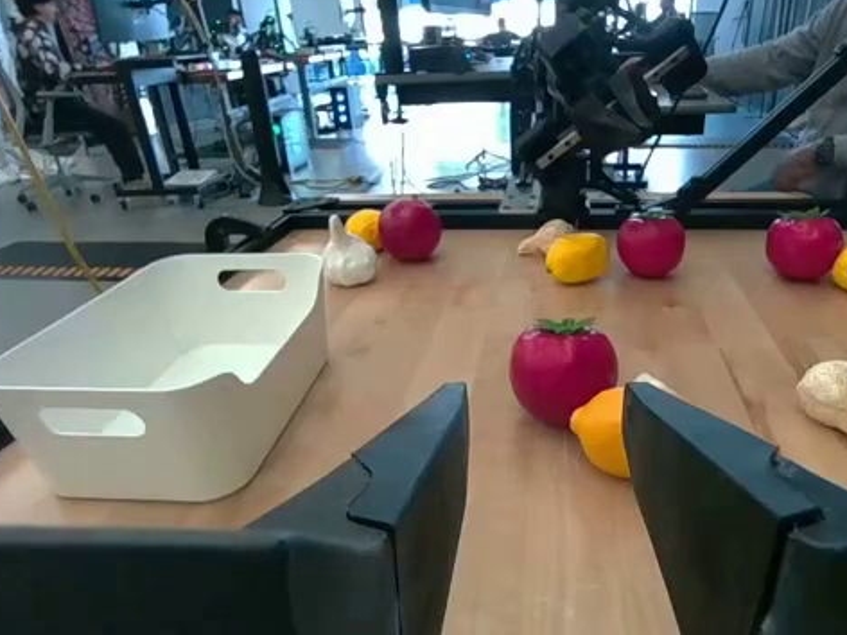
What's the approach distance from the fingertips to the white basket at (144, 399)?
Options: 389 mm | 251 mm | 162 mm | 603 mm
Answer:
162 mm
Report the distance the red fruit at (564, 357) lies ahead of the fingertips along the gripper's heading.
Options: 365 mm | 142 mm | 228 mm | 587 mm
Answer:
228 mm
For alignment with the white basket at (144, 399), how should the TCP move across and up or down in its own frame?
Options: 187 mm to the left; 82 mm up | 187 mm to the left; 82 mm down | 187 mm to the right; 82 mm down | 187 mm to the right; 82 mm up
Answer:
187 mm to the left; 82 mm down
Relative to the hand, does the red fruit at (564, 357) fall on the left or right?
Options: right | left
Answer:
right
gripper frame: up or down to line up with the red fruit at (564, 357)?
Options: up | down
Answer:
down
